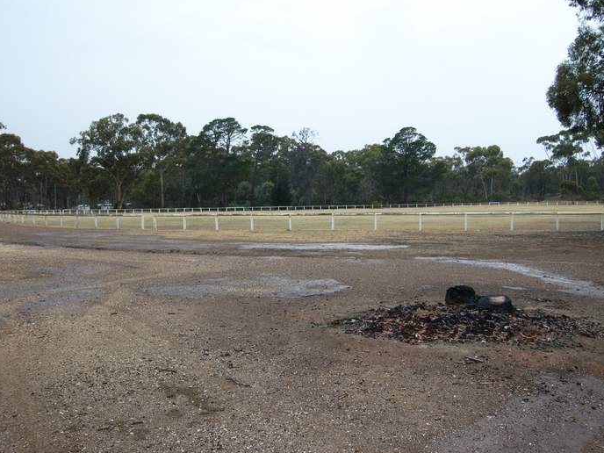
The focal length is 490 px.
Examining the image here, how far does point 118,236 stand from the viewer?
25.3 metres

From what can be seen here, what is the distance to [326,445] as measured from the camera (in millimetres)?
3428

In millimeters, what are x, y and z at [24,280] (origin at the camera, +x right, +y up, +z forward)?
(-5934, -1152, 10790)

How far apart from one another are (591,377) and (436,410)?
1.75 m

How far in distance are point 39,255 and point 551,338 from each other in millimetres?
15271

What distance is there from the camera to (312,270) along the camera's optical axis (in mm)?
11980

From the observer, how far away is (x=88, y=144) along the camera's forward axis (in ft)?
243

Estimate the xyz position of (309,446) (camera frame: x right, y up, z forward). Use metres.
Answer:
(0.05, -1.51, 3.42)

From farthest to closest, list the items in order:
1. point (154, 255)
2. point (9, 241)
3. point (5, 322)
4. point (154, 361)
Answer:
point (9, 241), point (154, 255), point (5, 322), point (154, 361)

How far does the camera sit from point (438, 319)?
20.8 feet

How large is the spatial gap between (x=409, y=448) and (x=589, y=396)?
6.23 feet

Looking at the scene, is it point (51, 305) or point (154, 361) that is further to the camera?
point (51, 305)

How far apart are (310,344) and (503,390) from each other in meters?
2.20

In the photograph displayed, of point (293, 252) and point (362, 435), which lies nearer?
point (362, 435)

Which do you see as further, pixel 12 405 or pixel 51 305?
pixel 51 305

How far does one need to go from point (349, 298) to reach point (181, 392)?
4475 millimetres

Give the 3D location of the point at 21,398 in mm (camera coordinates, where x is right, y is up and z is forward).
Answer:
(-2382, -1459, 4311)

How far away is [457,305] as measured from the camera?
716 cm

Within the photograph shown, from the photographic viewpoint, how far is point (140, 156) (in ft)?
250

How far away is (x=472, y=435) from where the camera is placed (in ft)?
11.6

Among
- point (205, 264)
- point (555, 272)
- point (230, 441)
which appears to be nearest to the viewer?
point (230, 441)

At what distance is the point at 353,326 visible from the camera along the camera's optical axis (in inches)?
254

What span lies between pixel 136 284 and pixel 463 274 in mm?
7040
